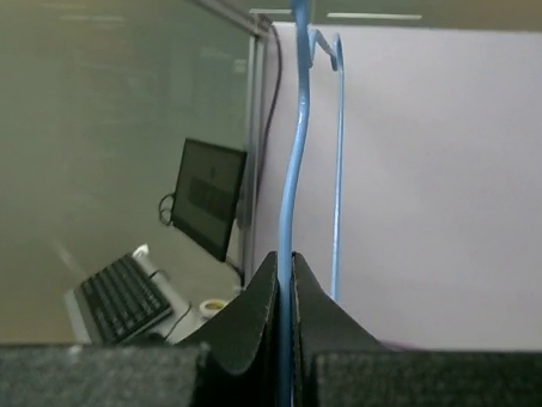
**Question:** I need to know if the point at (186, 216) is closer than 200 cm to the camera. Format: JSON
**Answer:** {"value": true}

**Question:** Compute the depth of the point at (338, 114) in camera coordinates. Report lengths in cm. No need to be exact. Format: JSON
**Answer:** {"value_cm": 92}

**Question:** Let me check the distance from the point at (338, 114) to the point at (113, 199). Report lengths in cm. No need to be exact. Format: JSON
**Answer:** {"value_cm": 47}

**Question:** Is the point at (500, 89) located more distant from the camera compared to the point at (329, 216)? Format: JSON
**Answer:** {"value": false}

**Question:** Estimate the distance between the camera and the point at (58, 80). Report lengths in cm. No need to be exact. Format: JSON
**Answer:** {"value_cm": 77}

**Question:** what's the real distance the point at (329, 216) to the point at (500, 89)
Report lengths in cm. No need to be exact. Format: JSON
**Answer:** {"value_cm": 40}

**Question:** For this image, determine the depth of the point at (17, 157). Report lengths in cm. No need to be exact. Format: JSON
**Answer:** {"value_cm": 73}

